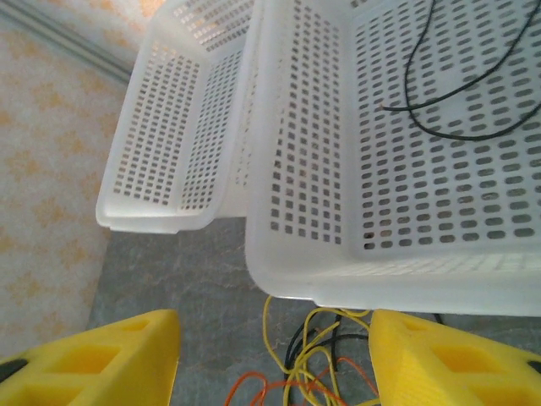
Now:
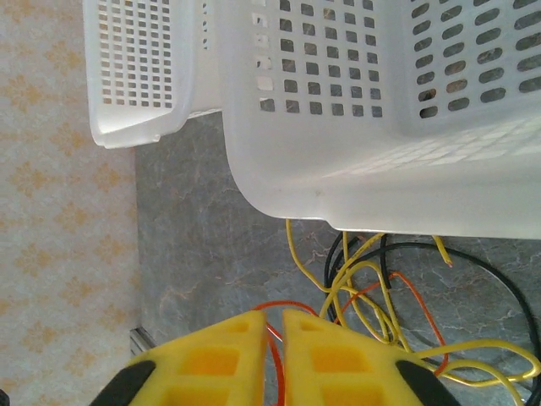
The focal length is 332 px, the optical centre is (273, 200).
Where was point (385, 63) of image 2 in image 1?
[345, 210]
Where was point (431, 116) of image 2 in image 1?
[370, 248]
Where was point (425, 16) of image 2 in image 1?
[369, 189]
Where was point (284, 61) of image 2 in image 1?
[287, 201]
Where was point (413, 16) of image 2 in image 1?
[363, 187]
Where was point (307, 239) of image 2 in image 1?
[272, 329]
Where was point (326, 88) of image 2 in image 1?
[309, 221]
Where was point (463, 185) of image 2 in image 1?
[385, 285]
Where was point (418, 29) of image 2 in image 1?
[365, 195]
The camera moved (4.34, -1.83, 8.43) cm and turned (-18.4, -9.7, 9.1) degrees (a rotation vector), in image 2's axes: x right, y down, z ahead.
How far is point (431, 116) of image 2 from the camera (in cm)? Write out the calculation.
Same point in image 1: (370, 248)
Lens distortion: small
Corrected for the turn = (370, 248) rotated by (18.4, 9.7, -9.1) degrees = (435, 118)
Disparity in x = 435 - 431 = 4 px, too small to triangulate
Depth ≈ 18.9 cm
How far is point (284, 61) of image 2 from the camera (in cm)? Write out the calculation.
Same point in image 1: (287, 201)
Lens distortion: small
Corrected for the turn = (287, 201) rotated by (18.4, 9.7, -9.1) degrees = (338, 82)
Disparity in x = 338 - 284 = 54 px
Pixels from centre = 338 - 273 = 65 px
Depth = (focal length · move right - pixels from centre · move ahead) / disparity = (332 · 4.34 - 65 · 8.43) / 54 = (1440.88 - 547.95) / 54 = 892.93 / 54 = 16.5 cm
